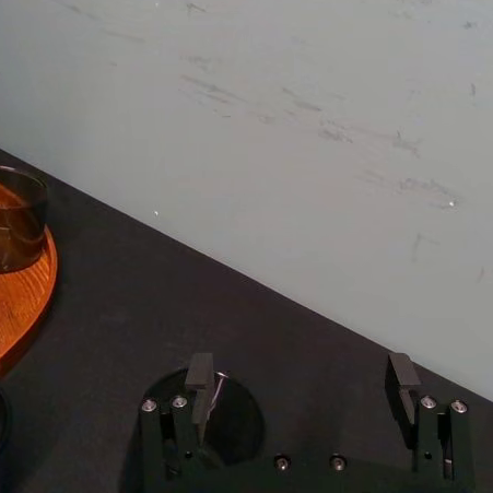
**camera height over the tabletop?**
9 inches.

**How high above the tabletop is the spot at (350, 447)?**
0 inches.

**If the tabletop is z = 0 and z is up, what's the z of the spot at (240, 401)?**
2 inches.

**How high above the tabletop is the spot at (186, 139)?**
4 inches.

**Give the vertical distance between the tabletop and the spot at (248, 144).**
5 inches.

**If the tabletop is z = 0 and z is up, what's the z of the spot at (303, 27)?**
9 inches.

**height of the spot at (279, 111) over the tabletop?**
6 inches.

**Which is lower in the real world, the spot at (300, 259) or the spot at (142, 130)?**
The spot at (300, 259).

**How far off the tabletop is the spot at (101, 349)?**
0 inches.

